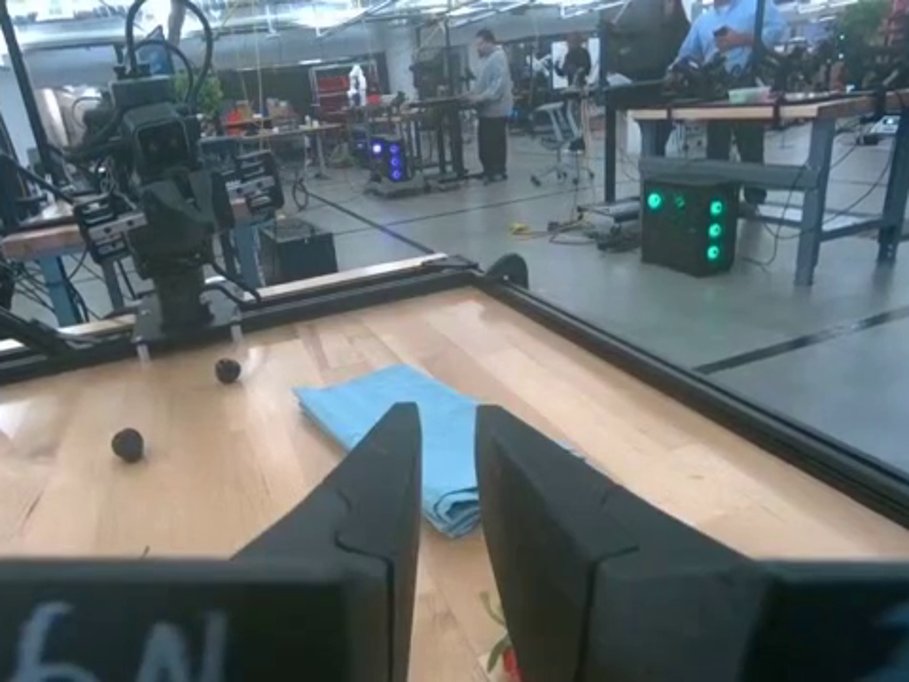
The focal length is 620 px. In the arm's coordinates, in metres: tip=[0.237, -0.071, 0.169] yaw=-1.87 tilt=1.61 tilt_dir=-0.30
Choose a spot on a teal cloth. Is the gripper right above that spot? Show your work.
Teal cloth: at (347, 406)
Spot straight below the gripper: below the image
Offset right in the image ≈ -0.068 m
Offset up in the image ≈ 0.364 m
Image right, in the arm's axes = (cos(yaw), sin(yaw)) = (cos(-1.87), sin(-1.87)) = (-0.295, -0.956)
Image up, in the arm's axes = (-sin(yaw), cos(yaw)) = (0.956, -0.295)
Move = offset right × image right + offset up × image up = -0.068 × (-0.295, -0.956) + 0.364 × (0.956, -0.295) = (0.368, -0.042) m
Goal = tip + move = (0.237, -0.071) + (0.368, -0.042) = (0.605, -0.113) m
Distance to move = √(0.368² + (-0.042)²) = 0.370 m
Lined up (within 0.02 m)? 0.370 ≥ 0.02, so no
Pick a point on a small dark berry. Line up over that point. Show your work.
Small dark berry: at (127, 442)
Spot straight below the gripper: below the image
Offset right in the image ≈ -0.238 m
Offset up in the image ≈ 0.328 m
Image right, in the arm's axes = (cos(yaw), sin(yaw)) = (cos(-1.87), sin(-1.87)) = (-0.295, -0.956)
Image up, in the arm's axes = (-sin(yaw), cos(yaw)) = (0.956, -0.295)
Move = offset right × image right + offset up × image up = -0.238 × (-0.295, -0.956) + 0.328 × (0.956, -0.295) = (0.384, 0.131) m
Goal = tip + move = (0.237, -0.071) + (0.384, 0.131) = (0.621, 0.060) m
Distance to move = √(0.384² + 0.131²) = 0.406 m
Lined up before the move (within 0.02 m)? 0.406 ≥ 0.02, so no
